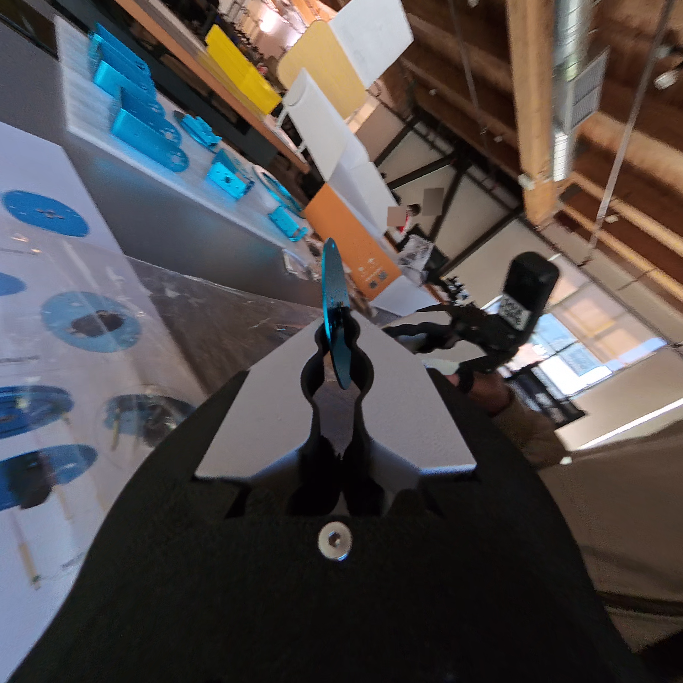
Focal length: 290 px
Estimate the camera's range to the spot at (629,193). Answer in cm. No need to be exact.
374cm.
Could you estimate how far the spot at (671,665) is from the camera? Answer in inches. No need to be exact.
6in.
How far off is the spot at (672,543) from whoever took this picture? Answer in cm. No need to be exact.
19cm.
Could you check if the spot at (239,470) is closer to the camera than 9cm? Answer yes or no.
Yes.
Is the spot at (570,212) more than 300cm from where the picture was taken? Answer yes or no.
Yes.
